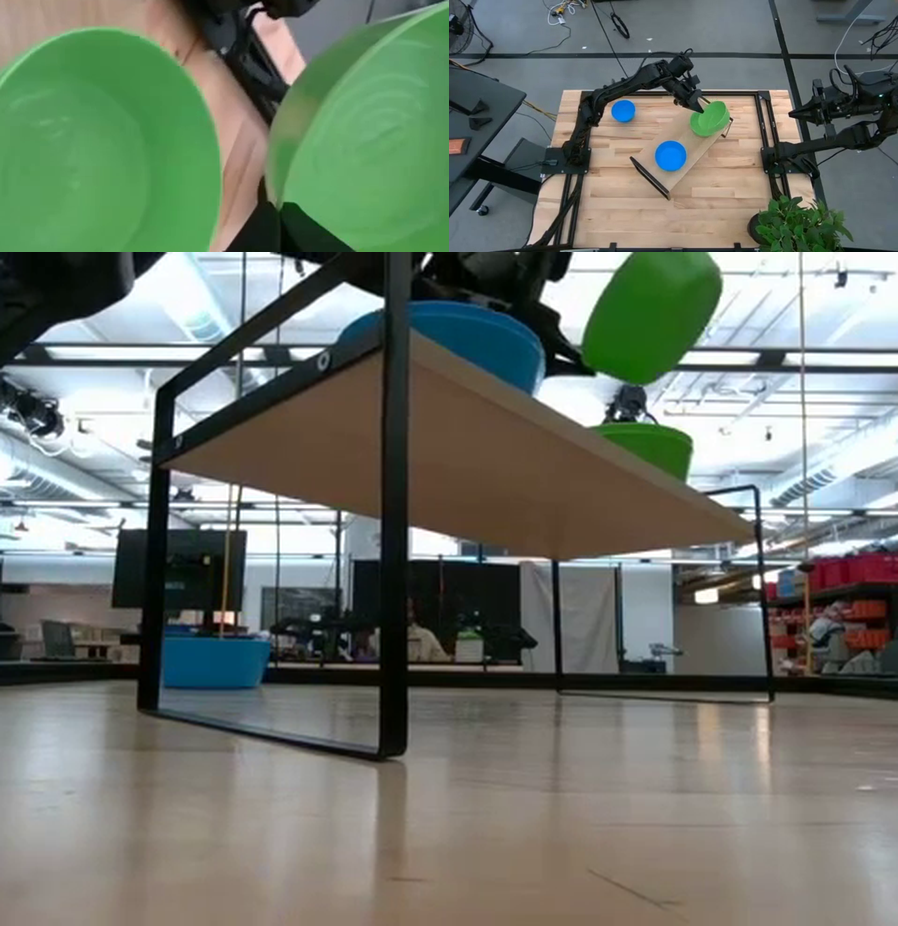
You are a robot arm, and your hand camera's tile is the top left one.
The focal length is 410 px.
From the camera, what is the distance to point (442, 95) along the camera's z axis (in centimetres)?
15.8

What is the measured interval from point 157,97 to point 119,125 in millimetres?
23

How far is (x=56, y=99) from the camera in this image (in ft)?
0.556

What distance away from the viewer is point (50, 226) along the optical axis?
0.552 ft

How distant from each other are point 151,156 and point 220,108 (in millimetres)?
345

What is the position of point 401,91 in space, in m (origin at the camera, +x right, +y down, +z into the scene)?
(0.068, -0.013, 0.154)

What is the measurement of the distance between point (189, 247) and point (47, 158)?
0.249ft

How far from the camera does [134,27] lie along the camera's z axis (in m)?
0.238

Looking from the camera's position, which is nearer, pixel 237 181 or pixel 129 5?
pixel 129 5

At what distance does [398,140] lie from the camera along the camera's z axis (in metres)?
0.162

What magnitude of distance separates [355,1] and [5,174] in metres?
4.014

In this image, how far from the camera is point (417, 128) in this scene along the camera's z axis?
16.2 centimetres

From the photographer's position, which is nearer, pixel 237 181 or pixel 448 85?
pixel 448 85

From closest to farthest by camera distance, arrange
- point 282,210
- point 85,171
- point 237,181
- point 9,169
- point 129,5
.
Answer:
point 282,210 → point 9,169 → point 85,171 → point 129,5 → point 237,181

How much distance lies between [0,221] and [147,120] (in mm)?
75

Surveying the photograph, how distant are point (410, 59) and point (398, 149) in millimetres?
38

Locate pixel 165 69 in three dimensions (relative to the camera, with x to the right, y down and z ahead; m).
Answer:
(-0.025, -0.024, 0.177)

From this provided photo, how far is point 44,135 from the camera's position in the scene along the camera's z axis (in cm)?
16.5

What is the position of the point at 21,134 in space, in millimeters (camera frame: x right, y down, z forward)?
(-77, 3, 158)

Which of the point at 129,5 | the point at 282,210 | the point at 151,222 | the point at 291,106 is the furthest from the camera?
the point at 129,5

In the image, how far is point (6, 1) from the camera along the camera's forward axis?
0.178 m

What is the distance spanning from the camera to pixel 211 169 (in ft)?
0.649

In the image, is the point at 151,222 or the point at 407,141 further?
the point at 151,222
